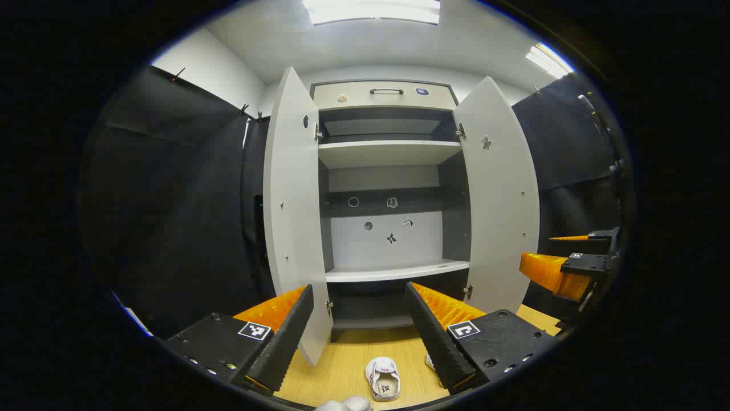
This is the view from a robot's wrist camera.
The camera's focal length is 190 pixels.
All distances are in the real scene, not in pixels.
Distance (the point at 364,268, the point at 347,297):
16 cm
farther of the point at 365,174 and the point at 409,328:
the point at 365,174
the point at 347,297 compared to the point at 432,174, nearer:
the point at 347,297
direct distance the point at 365,174–the point at 382,235:
31 cm
the point at 364,268 depth:
73 cm
the point at 382,235 z distance from camera:
77 cm
